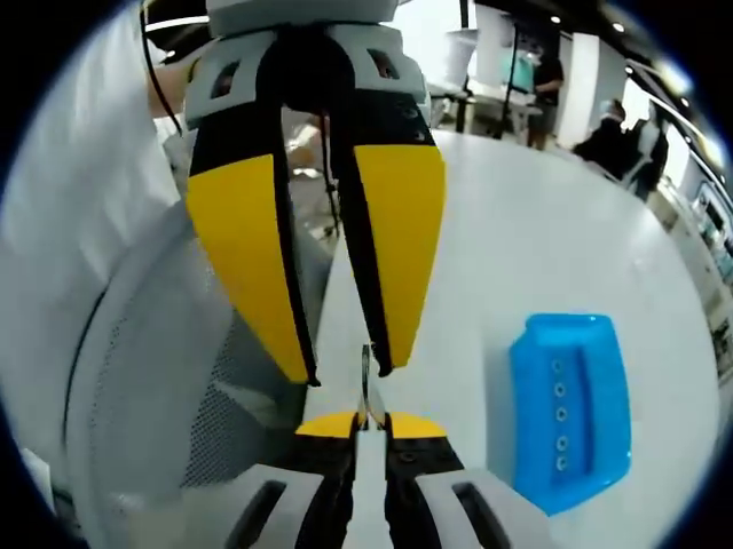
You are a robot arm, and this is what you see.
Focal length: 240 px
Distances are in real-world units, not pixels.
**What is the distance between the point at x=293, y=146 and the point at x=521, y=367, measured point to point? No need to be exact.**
Roughly 109 centimetres in a straight line.

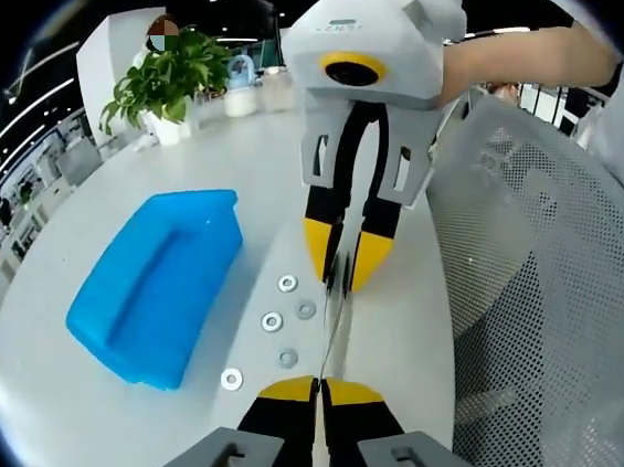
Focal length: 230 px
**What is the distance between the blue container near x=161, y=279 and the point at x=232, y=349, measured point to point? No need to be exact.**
Roughly 11 centimetres in a straight line.

